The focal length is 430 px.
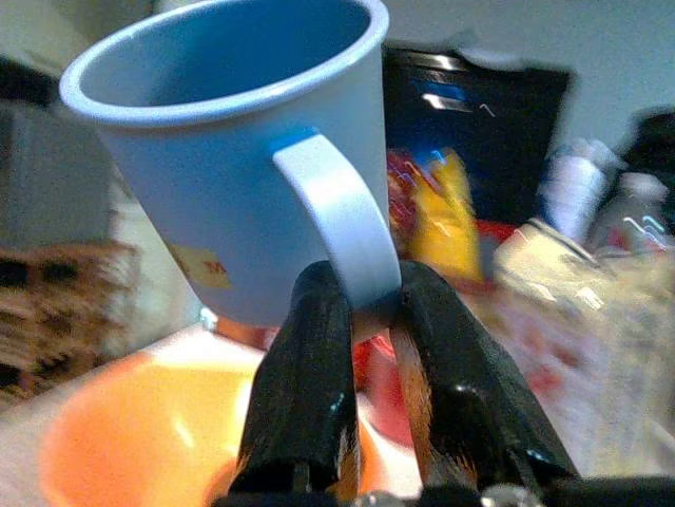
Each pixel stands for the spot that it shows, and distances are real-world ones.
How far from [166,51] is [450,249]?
0.40 m

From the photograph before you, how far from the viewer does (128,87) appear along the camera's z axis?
130 mm

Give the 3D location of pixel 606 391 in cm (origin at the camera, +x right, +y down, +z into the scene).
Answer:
(23.4, 12.2, 37.0)

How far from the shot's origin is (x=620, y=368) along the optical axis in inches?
14.50

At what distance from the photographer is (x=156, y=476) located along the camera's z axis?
277 millimetres

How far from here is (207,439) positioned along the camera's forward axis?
31.0cm

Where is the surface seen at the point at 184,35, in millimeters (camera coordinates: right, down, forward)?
(-51, -71, 141)

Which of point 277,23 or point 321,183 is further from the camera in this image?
point 277,23

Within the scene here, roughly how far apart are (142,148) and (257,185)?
0.03m

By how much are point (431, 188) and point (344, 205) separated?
429 mm

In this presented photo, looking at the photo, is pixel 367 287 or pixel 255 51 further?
pixel 255 51

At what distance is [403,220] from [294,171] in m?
0.43

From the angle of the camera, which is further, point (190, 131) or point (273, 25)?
point (273, 25)

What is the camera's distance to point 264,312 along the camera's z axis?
0.13 metres

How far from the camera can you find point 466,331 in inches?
2.80

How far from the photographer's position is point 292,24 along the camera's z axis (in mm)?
141

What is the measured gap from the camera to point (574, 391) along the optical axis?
36.4cm

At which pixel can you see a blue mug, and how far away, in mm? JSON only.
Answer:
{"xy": [237, 158], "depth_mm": 91}
